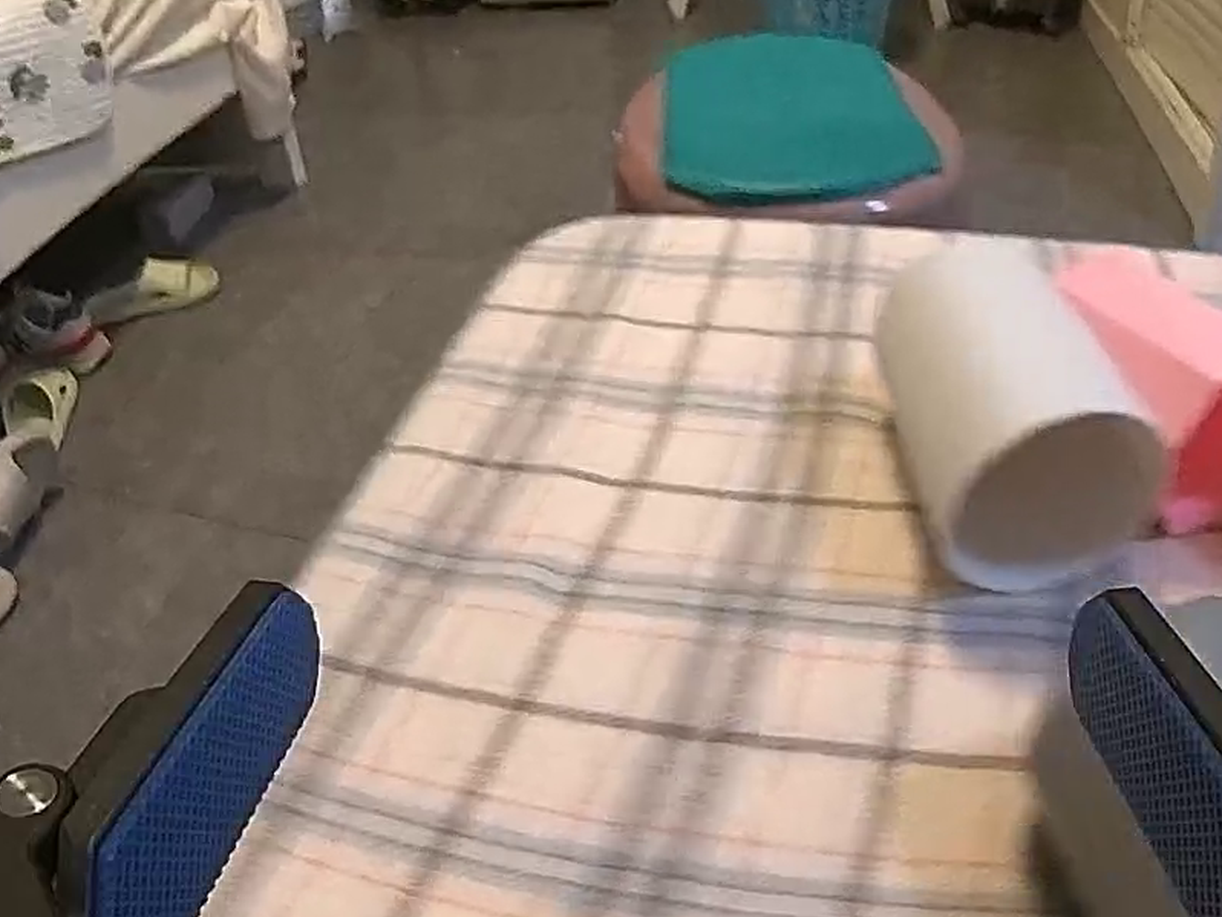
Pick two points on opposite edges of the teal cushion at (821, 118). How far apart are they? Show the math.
True span ~ 18.8 cm
Opposite edges: (663, 118), (918, 118)
Span in pixels = 918 - 663 = 255 px
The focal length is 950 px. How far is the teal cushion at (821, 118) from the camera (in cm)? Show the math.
Distance = focal length * true span / span in pixels = 950 * 18.8 / 255 = 70.0 cm
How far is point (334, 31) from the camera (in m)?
2.69
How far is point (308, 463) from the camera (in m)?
1.08
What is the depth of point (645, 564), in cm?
28.7
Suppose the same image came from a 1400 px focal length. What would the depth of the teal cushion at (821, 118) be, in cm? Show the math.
Distance = focal length * true span / span in pixels = 1400 * 18.8 / 255 = 103.2 cm
